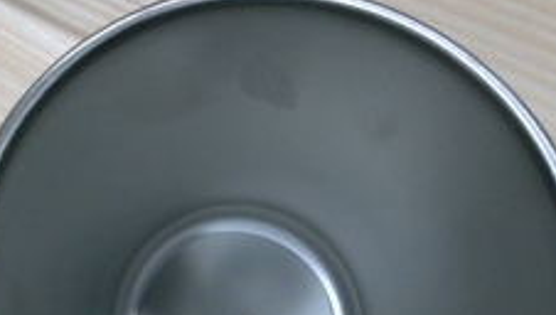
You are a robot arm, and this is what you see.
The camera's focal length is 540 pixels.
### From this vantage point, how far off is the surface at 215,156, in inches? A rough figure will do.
4 inches.

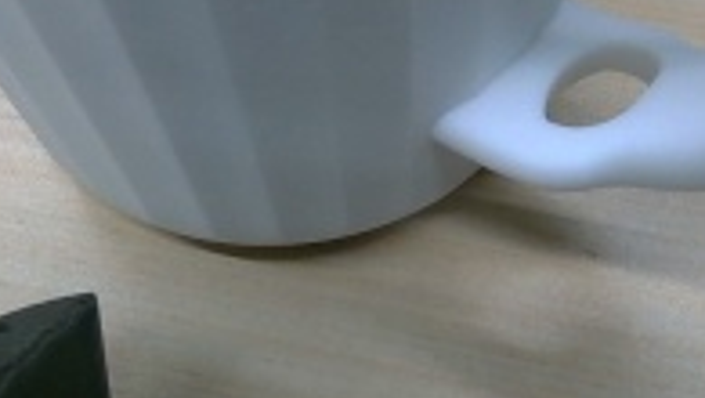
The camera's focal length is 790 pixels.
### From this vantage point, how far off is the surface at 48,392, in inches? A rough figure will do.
3 inches.

